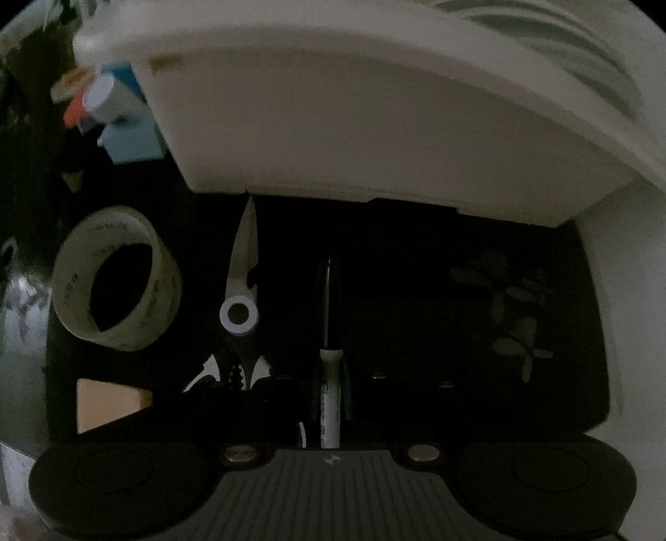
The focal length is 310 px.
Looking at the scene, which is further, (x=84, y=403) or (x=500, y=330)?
(x=500, y=330)

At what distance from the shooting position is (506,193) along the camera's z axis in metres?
0.224

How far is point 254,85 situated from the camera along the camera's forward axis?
0.421 ft

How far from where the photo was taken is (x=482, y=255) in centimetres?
24.0

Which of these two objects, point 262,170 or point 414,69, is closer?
point 414,69

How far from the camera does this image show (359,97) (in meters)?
0.140

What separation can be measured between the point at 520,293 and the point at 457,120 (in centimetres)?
16.0

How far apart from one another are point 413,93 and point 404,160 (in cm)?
6.0

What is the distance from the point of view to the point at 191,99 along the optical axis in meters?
0.133

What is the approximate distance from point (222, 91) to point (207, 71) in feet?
0.054

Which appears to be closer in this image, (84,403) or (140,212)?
(84,403)

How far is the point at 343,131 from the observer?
16.7 centimetres

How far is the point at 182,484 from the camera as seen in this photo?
0.156 ft

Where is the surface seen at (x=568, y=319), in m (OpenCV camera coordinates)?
(0.228, 0.030, 0.237)

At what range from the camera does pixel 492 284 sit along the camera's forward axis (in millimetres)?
232

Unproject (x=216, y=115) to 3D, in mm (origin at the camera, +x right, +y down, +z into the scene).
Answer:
(-67, -99, 148)

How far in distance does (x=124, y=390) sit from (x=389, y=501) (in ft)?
0.553
